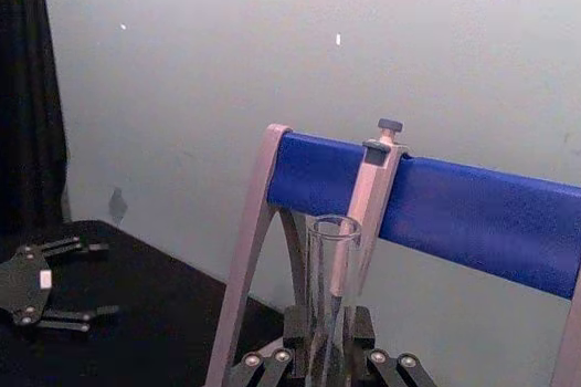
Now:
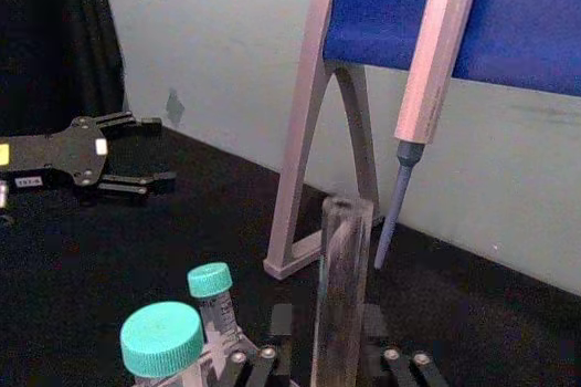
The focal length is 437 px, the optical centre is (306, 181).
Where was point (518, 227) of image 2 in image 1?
[441, 351]
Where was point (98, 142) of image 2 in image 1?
[43, 273]
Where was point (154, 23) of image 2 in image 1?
[104, 124]
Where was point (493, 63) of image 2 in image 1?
[411, 231]
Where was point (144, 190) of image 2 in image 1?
[86, 327]
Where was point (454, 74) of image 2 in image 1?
[380, 235]
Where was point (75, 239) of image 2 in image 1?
[1, 361]
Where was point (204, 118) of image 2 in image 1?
[148, 219]
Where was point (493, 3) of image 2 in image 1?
[411, 181]
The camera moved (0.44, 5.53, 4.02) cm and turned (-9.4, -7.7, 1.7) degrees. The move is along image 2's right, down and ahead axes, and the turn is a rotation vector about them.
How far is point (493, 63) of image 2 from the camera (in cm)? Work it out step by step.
Same point in image 1: (411, 231)
Lens distortion: small
Without the rotation = (411, 231) rotated by (9.4, 7.7, -1.7) degrees = (475, 155)
Shift in y = 155 − 63 = 92 px
Pixels from centre = 155 − 181 = -26 px
Depth = (focal length × move down − pixels from centre × move ahead) / shift = (437 × 5.53 − (-26) × 4.02) / 92 = (2416.61 − (-104.52)) / 92 = 2521.13 / 92 = 27.4 cm
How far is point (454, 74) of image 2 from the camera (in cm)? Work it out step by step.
Same point in image 1: (380, 235)
Lens distortion: small
Without the rotation = (380, 235) rotated by (9.4, 7.7, -1.7) degrees = (442, 160)
Shift in y = 160 − 74 = 86 px
Pixels from centre = 160 − 181 = -21 px
Depth = (focal length × move down − pixels from centre × move ahead) / shift = (437 × 5.53 − (-21) × 4.02) / 86 = (2416.61 − (-84.42)) / 86 = 2501.03 / 86 = 29.1 cm
